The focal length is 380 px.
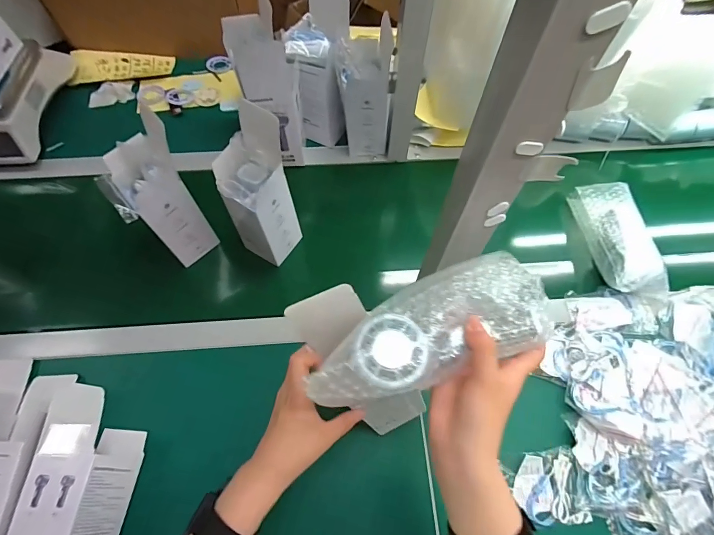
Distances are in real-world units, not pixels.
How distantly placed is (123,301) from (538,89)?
1001 mm

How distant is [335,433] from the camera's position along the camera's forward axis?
0.361 meters

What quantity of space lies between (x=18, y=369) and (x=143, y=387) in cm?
19.4

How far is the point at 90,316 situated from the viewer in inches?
35.20

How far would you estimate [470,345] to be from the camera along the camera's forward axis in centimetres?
29.6

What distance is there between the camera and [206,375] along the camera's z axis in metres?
0.554

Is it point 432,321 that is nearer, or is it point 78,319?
point 432,321

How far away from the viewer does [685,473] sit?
47.7 cm

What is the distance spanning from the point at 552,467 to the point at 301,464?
0.343 meters

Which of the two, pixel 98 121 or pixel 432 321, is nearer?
pixel 432 321

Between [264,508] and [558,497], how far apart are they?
1.228 ft

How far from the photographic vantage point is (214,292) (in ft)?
3.284

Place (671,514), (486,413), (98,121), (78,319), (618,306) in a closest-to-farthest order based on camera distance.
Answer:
(486,413), (671,514), (618,306), (98,121), (78,319)

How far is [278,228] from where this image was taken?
1.847ft

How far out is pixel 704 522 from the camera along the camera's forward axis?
1.522 feet

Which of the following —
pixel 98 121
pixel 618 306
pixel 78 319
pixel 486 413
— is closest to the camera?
pixel 486 413

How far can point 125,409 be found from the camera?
0.509 metres

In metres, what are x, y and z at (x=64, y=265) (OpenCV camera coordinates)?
(-0.665, -0.005, 0.854)

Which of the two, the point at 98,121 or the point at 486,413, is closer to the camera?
the point at 486,413

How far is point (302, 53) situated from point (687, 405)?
28.56 inches

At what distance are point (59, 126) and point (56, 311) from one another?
411mm

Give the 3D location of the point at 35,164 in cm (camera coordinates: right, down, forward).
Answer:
(-59.7, -19.1, 69.8)

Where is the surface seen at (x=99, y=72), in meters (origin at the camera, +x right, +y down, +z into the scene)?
(-0.569, -0.432, 0.831)
